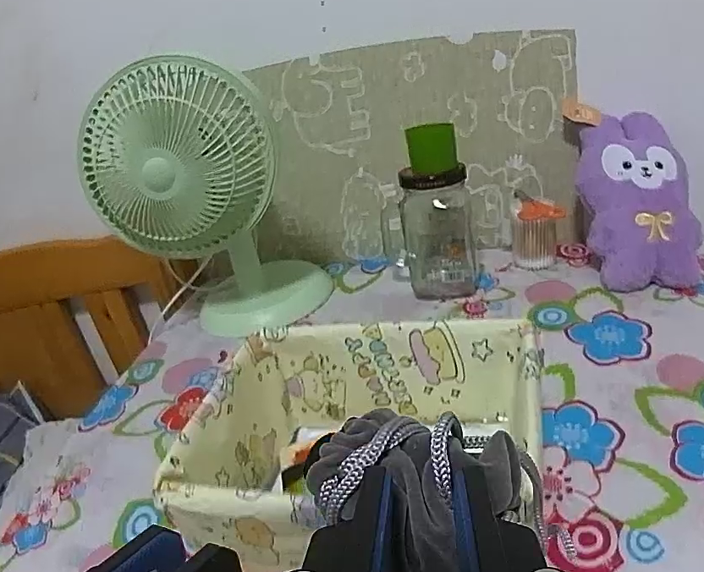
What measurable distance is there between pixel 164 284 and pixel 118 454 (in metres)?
0.362

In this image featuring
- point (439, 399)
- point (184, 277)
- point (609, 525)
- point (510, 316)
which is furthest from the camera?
point (184, 277)

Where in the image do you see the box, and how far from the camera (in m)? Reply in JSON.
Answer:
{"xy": [223, 501], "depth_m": 0.226}

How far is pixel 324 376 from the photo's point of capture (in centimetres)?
36.4

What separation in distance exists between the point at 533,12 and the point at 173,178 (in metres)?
0.442

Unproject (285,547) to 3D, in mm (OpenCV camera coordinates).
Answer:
(-36, 126, 231)

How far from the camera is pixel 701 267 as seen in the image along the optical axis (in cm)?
51.5

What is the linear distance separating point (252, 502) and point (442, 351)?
162 millimetres

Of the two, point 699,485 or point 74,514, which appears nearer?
point 699,485

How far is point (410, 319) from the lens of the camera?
1.782 ft

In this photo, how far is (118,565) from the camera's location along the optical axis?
10.8 centimetres

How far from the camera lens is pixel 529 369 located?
0.877ft

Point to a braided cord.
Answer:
(354, 471)

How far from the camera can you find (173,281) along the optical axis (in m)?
0.744

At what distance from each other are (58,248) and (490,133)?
26.96 inches

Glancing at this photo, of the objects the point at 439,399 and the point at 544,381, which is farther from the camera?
the point at 544,381

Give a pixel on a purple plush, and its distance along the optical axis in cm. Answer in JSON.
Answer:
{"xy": [646, 213], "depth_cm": 48.3}

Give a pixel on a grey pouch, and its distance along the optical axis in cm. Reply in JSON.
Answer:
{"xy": [418, 518], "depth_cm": 11.4}

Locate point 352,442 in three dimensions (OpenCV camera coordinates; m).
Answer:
(0.000, 0.042, 0.135)

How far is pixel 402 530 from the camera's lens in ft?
0.373

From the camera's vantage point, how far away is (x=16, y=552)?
334mm
